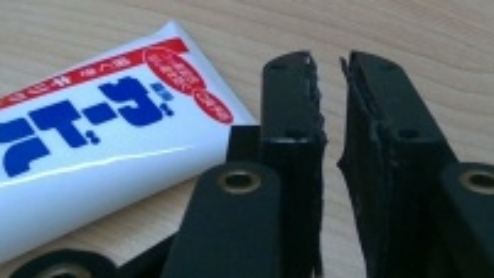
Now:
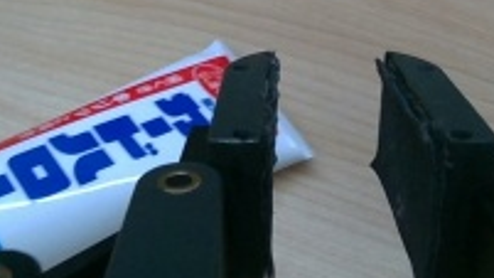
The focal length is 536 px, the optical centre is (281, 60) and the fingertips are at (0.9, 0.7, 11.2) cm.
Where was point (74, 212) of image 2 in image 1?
[0, 206]
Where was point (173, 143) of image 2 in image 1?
[115, 132]
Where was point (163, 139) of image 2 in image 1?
[105, 126]
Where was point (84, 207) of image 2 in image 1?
[13, 201]
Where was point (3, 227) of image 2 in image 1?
out of view
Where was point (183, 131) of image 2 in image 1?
[127, 119]
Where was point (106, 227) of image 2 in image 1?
[41, 222]
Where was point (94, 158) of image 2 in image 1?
[28, 147]
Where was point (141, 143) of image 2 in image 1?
[81, 131]
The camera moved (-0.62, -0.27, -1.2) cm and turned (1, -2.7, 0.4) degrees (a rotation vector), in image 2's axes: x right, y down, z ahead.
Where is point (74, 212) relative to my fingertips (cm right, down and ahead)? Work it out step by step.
Match in image 1: (0, 206)
Lens distortion: small
With the camera's turn undone = (0, 206) rotated by (-1, 2.7, -0.4) degrees = (31, 214)
Shift in x = 31 - 74 = -43 px
Pixels from centre = 31 - 281 = -250 px
Depth = (focal length * move right - pixels from centre * move ahead) / shift = (536 * (-0.62) - (-250) * (-1.2)) / (-43) = (-332.32 - 300) / (-43) = -632.32 / (-43) = 14.7 cm
Right of the camera = (x - centre x) * depth / focal length = (74 - 281) * 14.7 / 536 = -5.7 cm
Down from the camera = (y - centre y) * depth / focal length = (212 - 60) * 14.7 / 536 = 4.2 cm
Offset = (right, down, depth) - fingertips = (-5.7, 4.2, 14.7) - (0.9, 0.7, 11.2) = (-6.6, 3.5, 3.5) cm
Is that point where the fingertips would close? no
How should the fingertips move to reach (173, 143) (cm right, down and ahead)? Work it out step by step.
Match in image 1: (115, 132)
Lens distortion: small
With the camera's turn undone = (115, 132) rotated by (-1, 2.7, -0.4) degrees = (142, 142)
Shift in x = 142 - 173 = -31 px
Pixels from centre = 142 - 281 = -139 px
Depth = (focal length * move right - pixels from centre * move ahead) / shift = (536 * (-0.62) - (-139) * (-1.2)) / (-31) = (-332.32 - 166.8) / (-31) = -499.12 / (-31) = 16.1 cm
Right of the camera = (x - centre x) * depth / focal length = (173 - 281) * 16.1 / 536 = -3.2 cm
Down from the camera = (y - centre y) * depth / focal length = (143 - 60) * 16.1 / 536 = 2.5 cm
Offset = (right, down, depth) - fingertips = (-3.2, 2.5, 16.1) - (0.9, 0.7, 11.2) = (-4.1, 1.8, 4.9) cm
Is that point where the fingertips would close? no
